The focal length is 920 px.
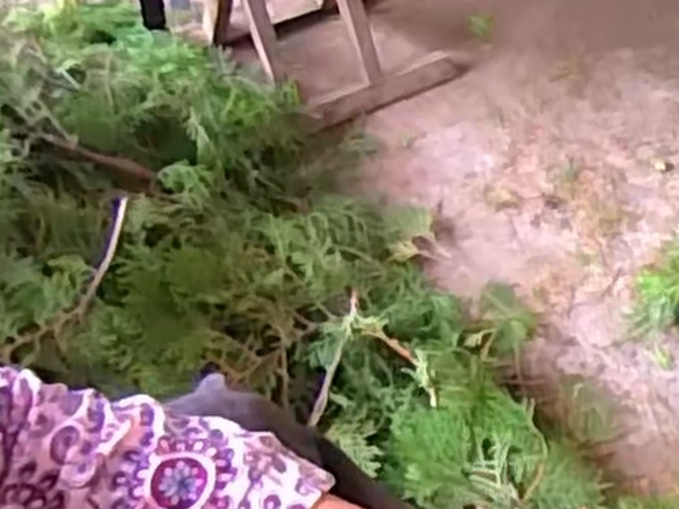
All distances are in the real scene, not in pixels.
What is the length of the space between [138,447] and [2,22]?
0.872 meters

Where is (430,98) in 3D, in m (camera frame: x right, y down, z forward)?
(0.109, -0.187, 1.080)

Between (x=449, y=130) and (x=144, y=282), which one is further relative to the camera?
(x=449, y=130)

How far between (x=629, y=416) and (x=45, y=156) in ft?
1.874

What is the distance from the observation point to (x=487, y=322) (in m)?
0.870

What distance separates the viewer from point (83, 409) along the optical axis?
0.365 metres

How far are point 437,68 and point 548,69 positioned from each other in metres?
0.140

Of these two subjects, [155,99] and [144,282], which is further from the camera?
[155,99]

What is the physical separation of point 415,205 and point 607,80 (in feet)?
1.007

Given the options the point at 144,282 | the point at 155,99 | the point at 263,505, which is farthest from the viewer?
the point at 155,99

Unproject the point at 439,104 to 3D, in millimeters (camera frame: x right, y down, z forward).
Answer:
(119, -178, 1073)

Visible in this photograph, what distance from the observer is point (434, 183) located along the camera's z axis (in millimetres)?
1018

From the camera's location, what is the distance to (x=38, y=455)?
34.9 cm

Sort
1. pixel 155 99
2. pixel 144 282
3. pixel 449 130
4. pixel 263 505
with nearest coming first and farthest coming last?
pixel 263 505 < pixel 144 282 < pixel 155 99 < pixel 449 130

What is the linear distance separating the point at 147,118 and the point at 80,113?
64 millimetres

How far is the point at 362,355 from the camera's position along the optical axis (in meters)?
0.798

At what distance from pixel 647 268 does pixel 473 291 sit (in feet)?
0.609

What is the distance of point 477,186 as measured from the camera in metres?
1.002

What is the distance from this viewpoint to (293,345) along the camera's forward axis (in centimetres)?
79.6

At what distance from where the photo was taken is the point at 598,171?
1.006 metres

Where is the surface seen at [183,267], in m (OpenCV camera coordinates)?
(-0.124, 0.009, 0.770)

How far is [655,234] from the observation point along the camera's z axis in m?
0.948
